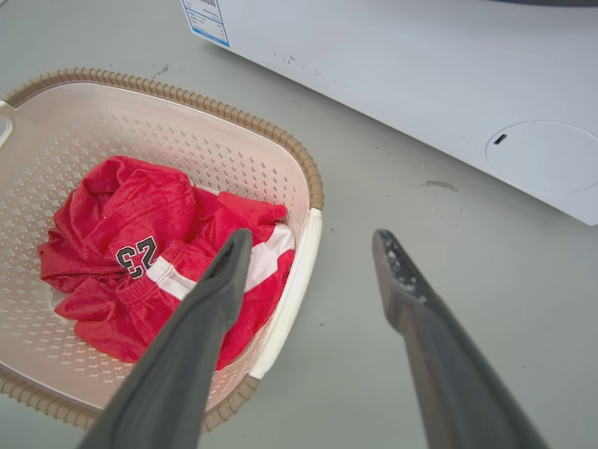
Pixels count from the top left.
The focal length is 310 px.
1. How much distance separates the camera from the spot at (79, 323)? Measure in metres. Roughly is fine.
0.29m.
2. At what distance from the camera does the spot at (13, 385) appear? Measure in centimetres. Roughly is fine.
19cm.
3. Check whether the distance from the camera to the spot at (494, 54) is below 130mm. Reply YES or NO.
NO.
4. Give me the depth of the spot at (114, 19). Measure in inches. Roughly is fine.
21in.
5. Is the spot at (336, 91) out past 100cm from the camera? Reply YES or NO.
NO.
